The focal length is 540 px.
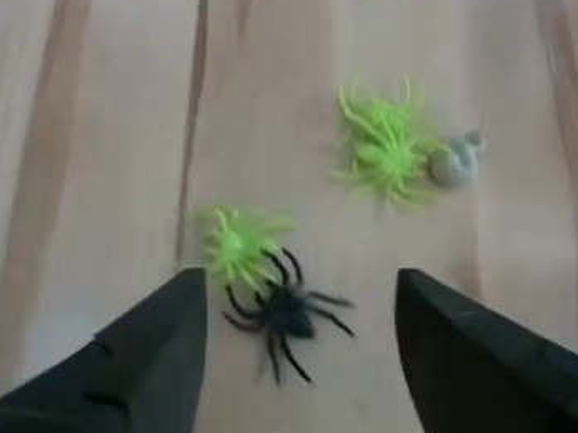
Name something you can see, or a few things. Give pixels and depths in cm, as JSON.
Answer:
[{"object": "black spider", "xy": [280, 313], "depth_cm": 14.4}, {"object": "yellow-green spider", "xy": [242, 240], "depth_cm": 14.7}]

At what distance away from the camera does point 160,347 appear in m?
0.07

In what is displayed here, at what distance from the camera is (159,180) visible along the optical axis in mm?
148

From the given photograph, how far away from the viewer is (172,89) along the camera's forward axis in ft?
0.52

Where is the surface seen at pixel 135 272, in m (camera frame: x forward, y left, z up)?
(0.139, 0.040, -0.014)

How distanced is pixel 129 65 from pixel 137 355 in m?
0.11

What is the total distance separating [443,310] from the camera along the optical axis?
8.8 cm

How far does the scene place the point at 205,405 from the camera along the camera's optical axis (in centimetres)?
13.3

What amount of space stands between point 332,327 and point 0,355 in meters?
0.08

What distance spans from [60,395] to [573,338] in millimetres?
147

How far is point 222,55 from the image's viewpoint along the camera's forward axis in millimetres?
164

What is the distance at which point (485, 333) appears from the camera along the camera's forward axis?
8.0 centimetres

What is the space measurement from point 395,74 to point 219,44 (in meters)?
0.06

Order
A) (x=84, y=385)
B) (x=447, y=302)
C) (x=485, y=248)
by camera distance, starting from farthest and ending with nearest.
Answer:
(x=485, y=248), (x=447, y=302), (x=84, y=385)

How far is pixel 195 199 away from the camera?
149mm

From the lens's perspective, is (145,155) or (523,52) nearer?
(145,155)

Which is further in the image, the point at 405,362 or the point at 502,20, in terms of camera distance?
the point at 502,20

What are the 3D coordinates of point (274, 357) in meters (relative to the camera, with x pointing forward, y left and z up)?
(0.140, 0.004, -0.036)
